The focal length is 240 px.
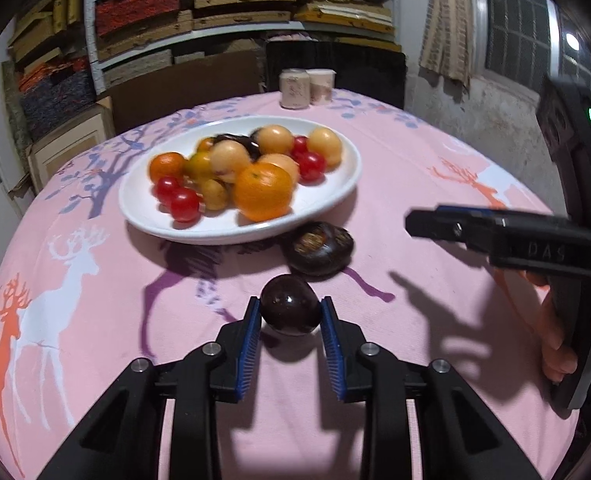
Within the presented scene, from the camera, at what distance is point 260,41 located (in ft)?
3.392

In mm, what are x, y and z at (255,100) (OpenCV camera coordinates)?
(-99, -353, 526)

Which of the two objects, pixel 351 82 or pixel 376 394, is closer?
pixel 376 394

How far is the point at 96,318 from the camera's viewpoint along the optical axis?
132mm

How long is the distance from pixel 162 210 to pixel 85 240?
11.0 cm

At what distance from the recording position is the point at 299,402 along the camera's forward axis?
0.352ft

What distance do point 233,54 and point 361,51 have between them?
29.77 inches

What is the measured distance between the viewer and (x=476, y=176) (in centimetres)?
28.4

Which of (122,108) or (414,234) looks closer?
(414,234)

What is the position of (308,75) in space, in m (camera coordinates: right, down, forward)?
(0.030, -0.356, 0.432)

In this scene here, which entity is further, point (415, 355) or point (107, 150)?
point (107, 150)

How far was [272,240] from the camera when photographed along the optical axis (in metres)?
0.193

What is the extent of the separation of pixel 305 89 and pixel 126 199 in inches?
16.82

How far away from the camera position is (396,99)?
139.0cm

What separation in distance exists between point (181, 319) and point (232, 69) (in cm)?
134.0

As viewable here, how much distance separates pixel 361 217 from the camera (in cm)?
21.3

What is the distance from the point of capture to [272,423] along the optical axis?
0.098 m

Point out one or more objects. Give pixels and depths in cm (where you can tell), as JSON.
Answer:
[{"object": "white oval plate", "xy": [332, 195]}, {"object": "desk", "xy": [410, 176], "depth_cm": 26.9}, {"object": "small dark round plum-like fruit", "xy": [290, 309], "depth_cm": 10.5}, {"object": "larger dark wrinkled fruit", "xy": [317, 248], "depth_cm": 16.1}]
